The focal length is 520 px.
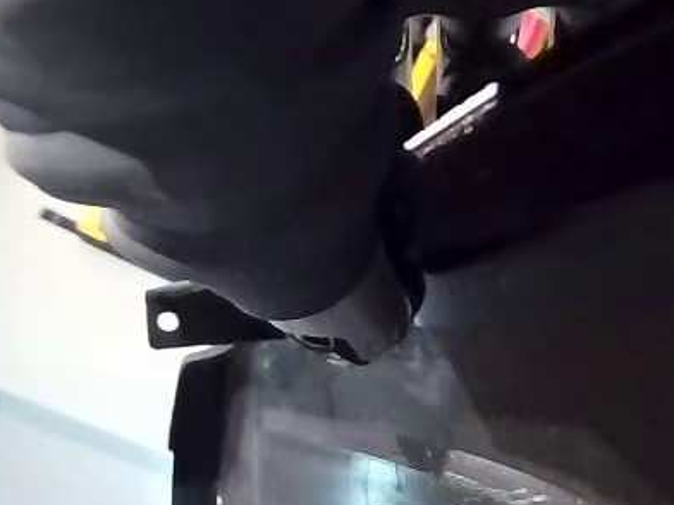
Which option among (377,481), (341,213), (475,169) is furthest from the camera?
(377,481)

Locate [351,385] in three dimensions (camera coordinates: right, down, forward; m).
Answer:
(0.005, 0.046, 0.179)

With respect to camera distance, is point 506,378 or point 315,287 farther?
point 506,378

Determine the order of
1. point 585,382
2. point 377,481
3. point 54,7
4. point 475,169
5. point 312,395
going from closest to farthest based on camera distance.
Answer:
point 54,7 → point 475,169 → point 585,382 → point 377,481 → point 312,395

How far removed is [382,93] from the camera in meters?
0.061

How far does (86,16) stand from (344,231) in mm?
39

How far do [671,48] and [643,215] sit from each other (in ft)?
0.083

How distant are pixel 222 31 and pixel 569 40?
53mm

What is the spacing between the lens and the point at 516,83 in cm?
7.9

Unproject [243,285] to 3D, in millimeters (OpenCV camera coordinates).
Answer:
(-13, 5, 76)

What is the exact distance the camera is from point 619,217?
0.354ft

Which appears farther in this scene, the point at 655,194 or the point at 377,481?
the point at 377,481

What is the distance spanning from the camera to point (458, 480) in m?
0.141

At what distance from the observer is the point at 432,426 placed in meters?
0.150

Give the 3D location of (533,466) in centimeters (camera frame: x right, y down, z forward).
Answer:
(4.9, 5.3, 12.4)

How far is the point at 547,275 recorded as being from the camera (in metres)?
0.118

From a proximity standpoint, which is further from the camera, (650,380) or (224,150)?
(650,380)

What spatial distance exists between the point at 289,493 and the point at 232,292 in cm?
16.5

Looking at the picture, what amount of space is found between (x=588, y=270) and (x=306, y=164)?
8.0cm

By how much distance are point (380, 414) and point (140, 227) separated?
0.406ft

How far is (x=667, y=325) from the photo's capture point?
0.101m

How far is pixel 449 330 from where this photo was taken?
0.153 m

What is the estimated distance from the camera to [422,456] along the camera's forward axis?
154 millimetres
